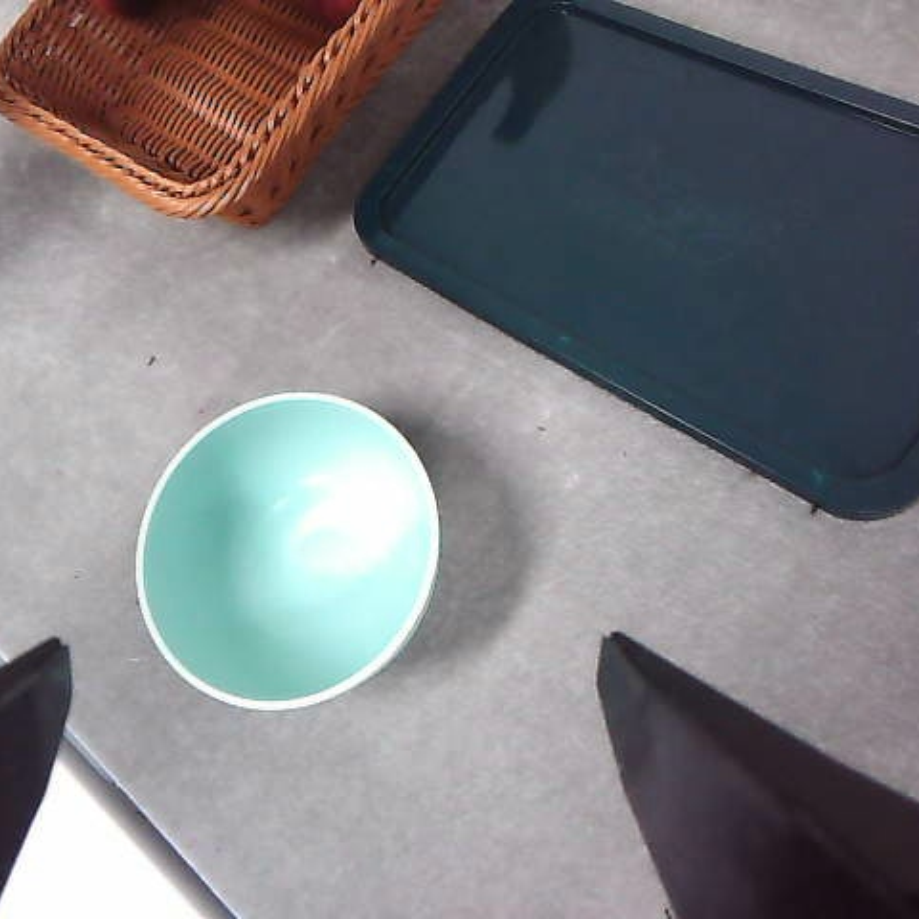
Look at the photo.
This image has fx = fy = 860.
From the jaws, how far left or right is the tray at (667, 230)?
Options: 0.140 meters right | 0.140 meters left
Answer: 0.140 meters right
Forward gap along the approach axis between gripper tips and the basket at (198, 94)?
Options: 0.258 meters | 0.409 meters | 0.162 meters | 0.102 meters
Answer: 0.409 meters
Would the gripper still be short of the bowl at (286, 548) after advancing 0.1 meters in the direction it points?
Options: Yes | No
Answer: Yes
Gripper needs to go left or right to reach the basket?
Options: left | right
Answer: left
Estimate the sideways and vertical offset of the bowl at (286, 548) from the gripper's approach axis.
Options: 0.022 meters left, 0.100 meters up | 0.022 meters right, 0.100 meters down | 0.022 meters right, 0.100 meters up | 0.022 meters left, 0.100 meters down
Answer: 0.022 meters left, 0.100 meters down
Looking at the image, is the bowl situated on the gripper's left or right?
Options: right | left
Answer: left
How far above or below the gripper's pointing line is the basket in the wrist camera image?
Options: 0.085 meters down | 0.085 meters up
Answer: 0.085 meters up
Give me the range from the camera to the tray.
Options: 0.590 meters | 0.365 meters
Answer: 0.365 meters
